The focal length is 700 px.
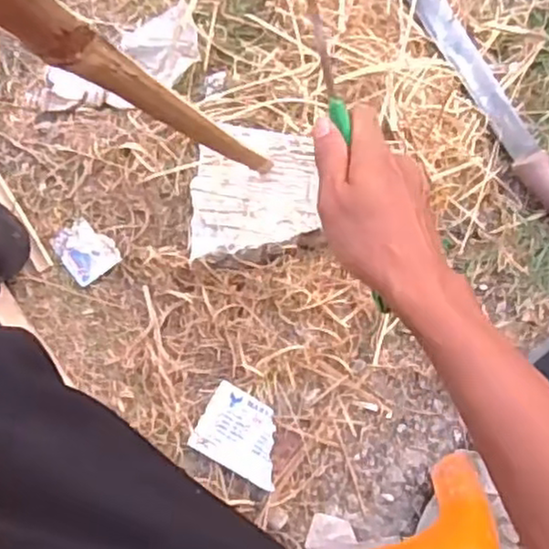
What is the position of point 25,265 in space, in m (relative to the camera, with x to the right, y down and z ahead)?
(-0.244, -0.007, 0.716)

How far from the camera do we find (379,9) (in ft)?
2.332

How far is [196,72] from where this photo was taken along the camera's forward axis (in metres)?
0.719

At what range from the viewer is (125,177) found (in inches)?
28.32

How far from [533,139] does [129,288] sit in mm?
431

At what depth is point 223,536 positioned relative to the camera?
0.355m

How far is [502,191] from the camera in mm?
699

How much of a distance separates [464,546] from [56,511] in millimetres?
319

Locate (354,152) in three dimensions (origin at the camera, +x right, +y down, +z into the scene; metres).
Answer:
(0.049, -0.073, 0.423)

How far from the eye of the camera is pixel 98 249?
0.717m

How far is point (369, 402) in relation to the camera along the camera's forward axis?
687 mm

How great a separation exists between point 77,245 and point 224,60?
23.7cm

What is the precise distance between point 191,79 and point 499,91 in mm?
309

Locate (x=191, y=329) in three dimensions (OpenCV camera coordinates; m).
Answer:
(-0.081, 0.056, 0.704)

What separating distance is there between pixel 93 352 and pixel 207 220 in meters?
0.178

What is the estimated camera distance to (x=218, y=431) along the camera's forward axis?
67.1cm

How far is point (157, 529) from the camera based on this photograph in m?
0.325

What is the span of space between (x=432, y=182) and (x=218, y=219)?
209 mm

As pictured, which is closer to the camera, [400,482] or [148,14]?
[400,482]
